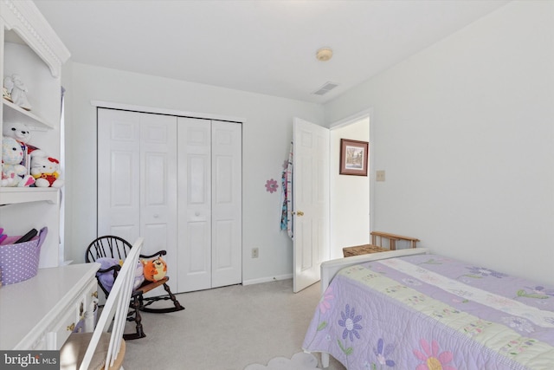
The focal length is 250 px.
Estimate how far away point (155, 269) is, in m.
2.289
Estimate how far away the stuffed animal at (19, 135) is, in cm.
129.7
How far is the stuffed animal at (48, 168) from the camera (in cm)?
132.0
